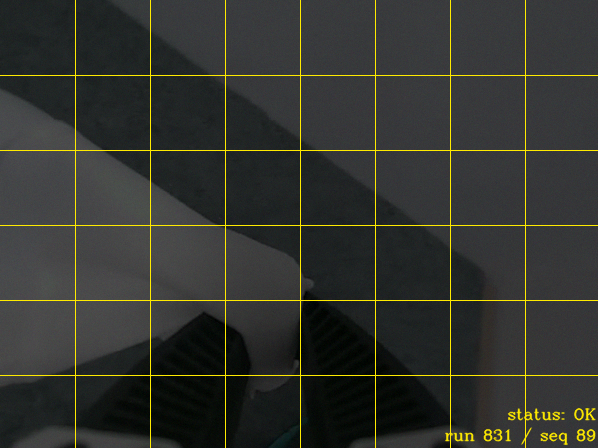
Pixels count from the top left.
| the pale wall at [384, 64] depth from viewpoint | 434 millimeters |
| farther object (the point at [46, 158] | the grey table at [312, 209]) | the grey table at [312, 209] |
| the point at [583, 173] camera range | 469 millimeters |
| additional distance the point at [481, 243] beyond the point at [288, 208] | 107 millimeters |
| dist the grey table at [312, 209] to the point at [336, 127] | 93 millimeters |
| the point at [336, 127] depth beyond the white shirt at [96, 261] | 389 millimeters |
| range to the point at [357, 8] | 402 millimeters |
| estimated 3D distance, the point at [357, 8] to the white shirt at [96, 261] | 360 millimeters |
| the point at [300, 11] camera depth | 418 millimeters |
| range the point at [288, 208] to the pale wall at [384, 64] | 170 millimeters |
